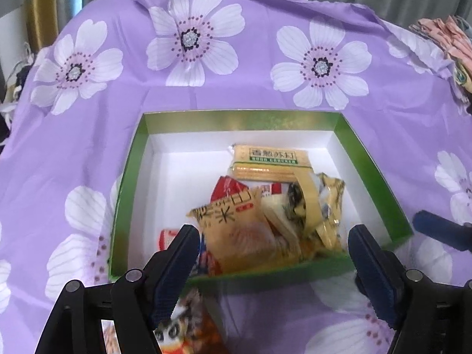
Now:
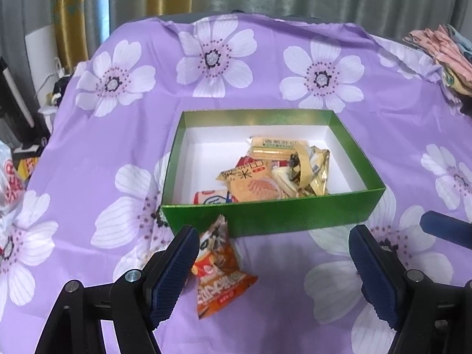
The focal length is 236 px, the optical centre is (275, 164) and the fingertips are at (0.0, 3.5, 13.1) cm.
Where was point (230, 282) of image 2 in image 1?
out of view
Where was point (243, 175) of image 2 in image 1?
[223, 217]
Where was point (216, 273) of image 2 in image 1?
out of view
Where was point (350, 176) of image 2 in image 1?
[361, 203]
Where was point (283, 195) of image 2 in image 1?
[279, 247]
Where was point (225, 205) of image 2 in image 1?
[200, 279]
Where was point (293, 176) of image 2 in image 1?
[294, 216]
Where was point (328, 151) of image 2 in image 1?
[343, 181]
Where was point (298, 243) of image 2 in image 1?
[297, 300]
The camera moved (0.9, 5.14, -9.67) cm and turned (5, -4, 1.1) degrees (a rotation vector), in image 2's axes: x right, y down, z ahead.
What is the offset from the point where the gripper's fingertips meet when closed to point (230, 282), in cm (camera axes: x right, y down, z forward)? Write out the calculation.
Same point in image 1: out of view, so can't triangulate
Estimated depth ≈ 19.5 cm
Right of the camera ≈ -4.1 cm
Down from the camera ≈ 10.9 cm
Offset = (right, down, depth) - fingertips = (-4.1, 10.9, 19.5) - (0.0, 3.5, 13.1) = (-4.1, 7.4, 6.4) cm
Between the fingers? no
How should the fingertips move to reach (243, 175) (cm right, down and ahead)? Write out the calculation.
Same point in image 1: (223, 217)
Lens distortion: small
With the camera's turn undone = (223, 217) rotated by (-5, 4, -1.1) degrees = (240, 239)
Disparity in y = 239 - 175 = 64 px
Pixels from centre = 239 - 164 = 75 px
Depth = (focal length * move down - pixels from centre * move ahead) / disparity = (236 * 5.14 - 75 * (-9.67)) / 64 = (1213.04 - (-725.25)) / 64 = 1938.29 / 64 = 30.3 cm
Right of the camera = (x - centre x) * depth / focal length = (243 - 275) * 30.3 / 236 = -4.1 cm
Down from the camera = (y - centre y) * depth / focal length = (175 - 164) * 30.3 / 236 = 1.4 cm
Offset = (right, down, depth) - fingertips = (-4.1, 1.4, 30.3) - (0.0, 3.5, 13.1) = (-4.1, -2.1, 17.2) cm
Between the fingers? no
